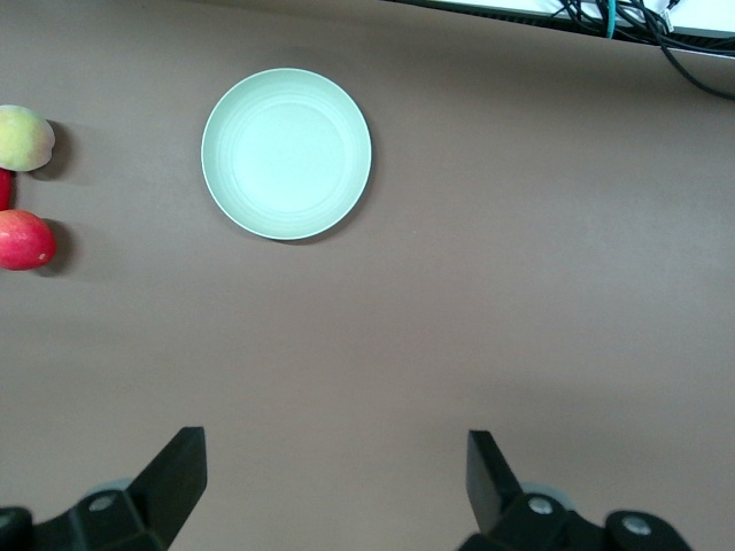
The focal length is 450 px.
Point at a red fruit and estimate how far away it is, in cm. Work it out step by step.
Location: (26, 238)
Edge pixels: (28, 212), (28, 269)
Size in the image = 269 − 212 = 57 px
Real size ≈ 7.4 cm
Distance = focal length × real size / size in the image = 450 × 7.4 / 57 = 58.4 cm
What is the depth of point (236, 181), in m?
0.61
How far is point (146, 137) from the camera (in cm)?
61.5
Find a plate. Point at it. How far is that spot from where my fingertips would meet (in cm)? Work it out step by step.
Where the fingertips would meet: pixel (341, 438), depth ≈ 16.4 cm
Plate: pixel (287, 149), depth ≈ 60.7 cm
Forward = object depth − fingertip depth = 60.7 − 16.4 = 44.3 cm
Right of the fingertips ≈ -10.3 cm
Down from the fingertips ≈ -23.4 cm
Straight-line distance = √(forward² + right² + down²) = √(44.3² + (-10.3)² + (-23.4)²) = 51.1 cm
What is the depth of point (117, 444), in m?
0.64
